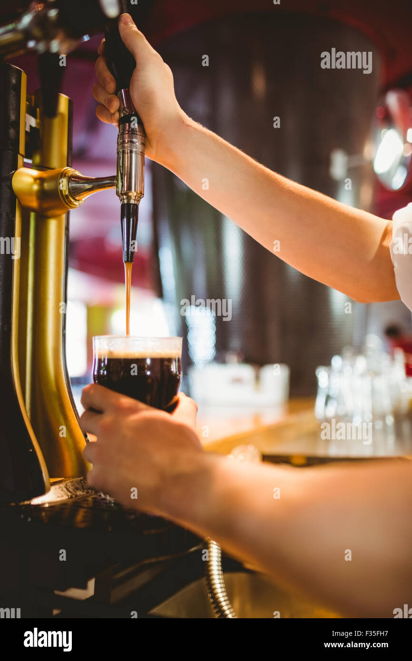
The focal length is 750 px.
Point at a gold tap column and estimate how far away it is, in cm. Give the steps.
Pixel: (48, 314)
Opposite edges: (37, 97), (53, 475)
Span in pixels = sqrt((53 - 37)^2 + (475 - 97)^2) = 378 px
Physical span: about 38.0 cm
Depth = focal length * physical span / span in pixels = 750 * 38.0 / 378 = 75.4 cm
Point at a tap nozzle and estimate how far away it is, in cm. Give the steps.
Pixel: (129, 171)
Opposite edges: (127, 89), (130, 261)
Span in pixels = sqrt((130 - 127)^2 + (261 - 89)^2) = 172 px
Physical span: about 16.1 cm
Depth = focal length * physical span / span in pixels = 750 * 16.1 / 172 = 70.2 cm
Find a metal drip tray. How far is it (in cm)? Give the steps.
Pixel: (84, 510)
Opposite edges: (13, 506), (172, 524)
Span in pixels = sqrt((172 - 13)^2 + (524 - 506)^2) = 160 px
Physical span: about 14.0 cm
Depth = focal length * physical span / span in pixels = 750 * 14.0 / 160 = 65.6 cm
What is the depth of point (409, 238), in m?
0.87
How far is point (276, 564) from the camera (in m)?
0.51
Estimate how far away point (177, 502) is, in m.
0.53
